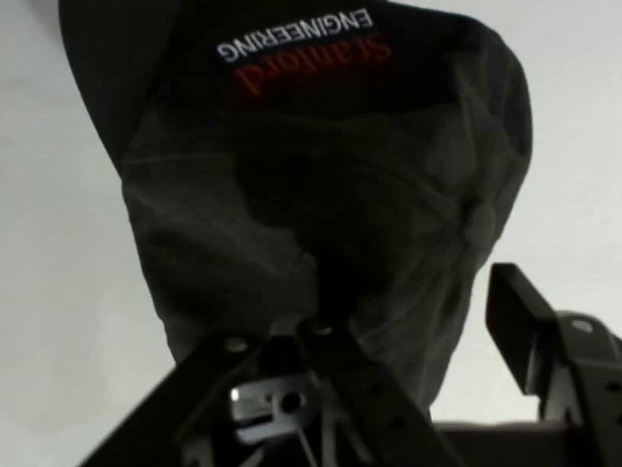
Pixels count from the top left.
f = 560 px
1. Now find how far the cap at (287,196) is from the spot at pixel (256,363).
6.2 centimetres
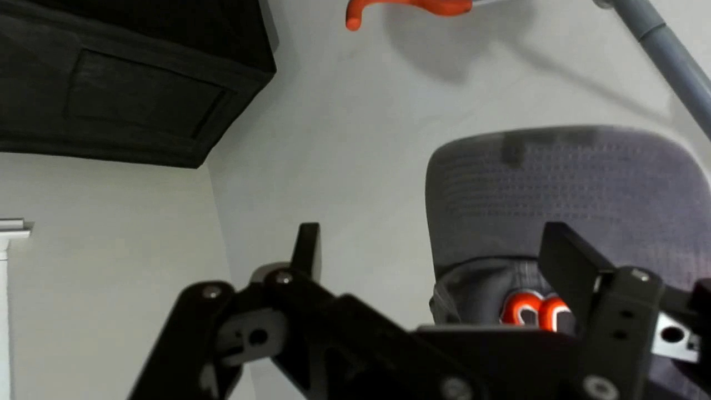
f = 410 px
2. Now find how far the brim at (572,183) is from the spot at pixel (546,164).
1.5 centimetres
